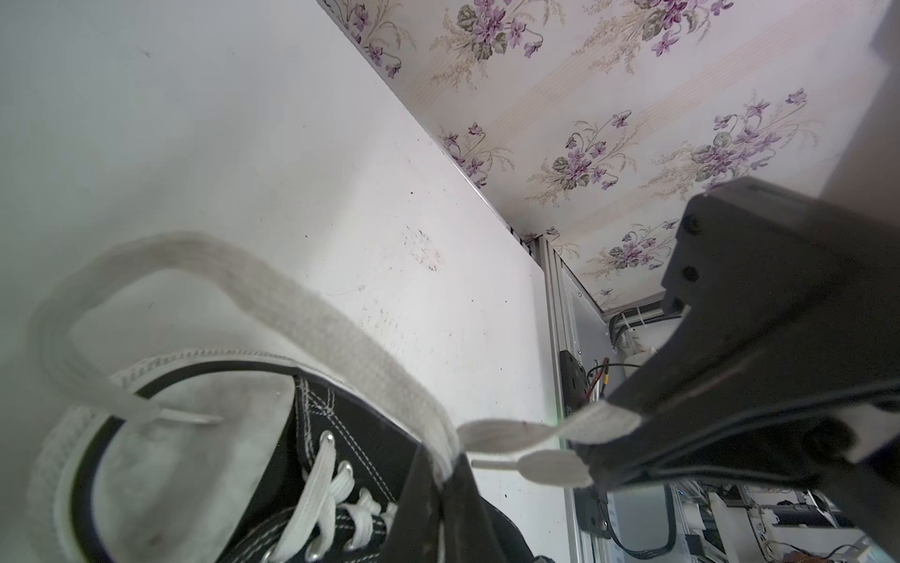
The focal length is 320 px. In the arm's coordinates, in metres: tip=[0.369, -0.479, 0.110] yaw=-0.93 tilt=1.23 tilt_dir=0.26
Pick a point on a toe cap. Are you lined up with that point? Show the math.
Toe cap: pixel (169, 438)
Going straight down, the gripper lands at: (336, 470)
Offset right in the image ≈ -0.059 m
Offset up in the image ≈ 0.005 m
Image right, in the arm's axes = (cos(yaw), sin(yaw)) = (cos(-0.93), sin(-0.93)) = (0.598, -0.802)
Image up, in the arm's axes = (-sin(yaw), cos(yaw)) = (0.802, 0.598)
Move = offset right * image right + offset up * image up = -0.059 * (0.598, -0.802) + 0.005 * (0.802, 0.598) = (-0.031, 0.050) m
Goal = tip + move = (0.369, -0.479) + (-0.031, 0.050) = (0.338, -0.429) m
Distance to move = sqrt((-0.031)^2 + 0.050^2) = 0.059 m
Lined up (within 0.02 m)? 0.059 >= 0.02, so no
